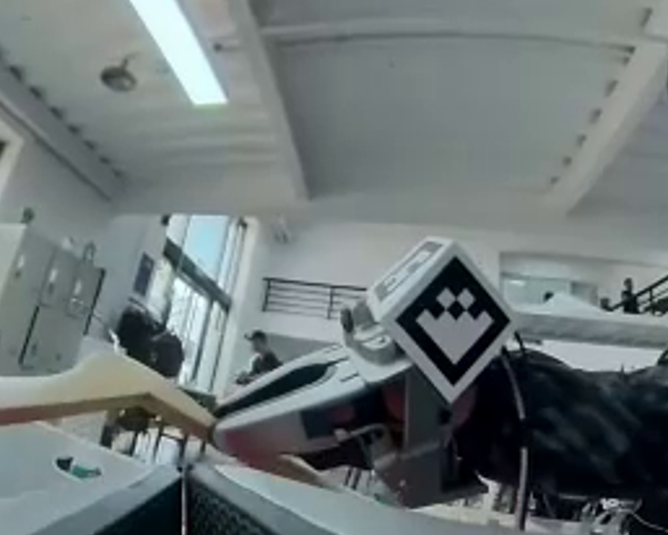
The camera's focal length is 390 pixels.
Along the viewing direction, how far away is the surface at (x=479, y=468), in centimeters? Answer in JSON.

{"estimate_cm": 27.7}

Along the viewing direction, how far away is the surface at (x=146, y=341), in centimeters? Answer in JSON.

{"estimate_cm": 352.0}

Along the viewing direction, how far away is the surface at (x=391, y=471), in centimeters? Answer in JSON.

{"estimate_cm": 25.3}

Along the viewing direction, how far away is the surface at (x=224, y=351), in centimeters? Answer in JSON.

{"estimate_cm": 436.5}

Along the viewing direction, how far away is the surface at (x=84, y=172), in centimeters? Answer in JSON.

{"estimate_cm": 297.6}

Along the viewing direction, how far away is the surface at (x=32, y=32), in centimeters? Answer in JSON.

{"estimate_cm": 174.7}

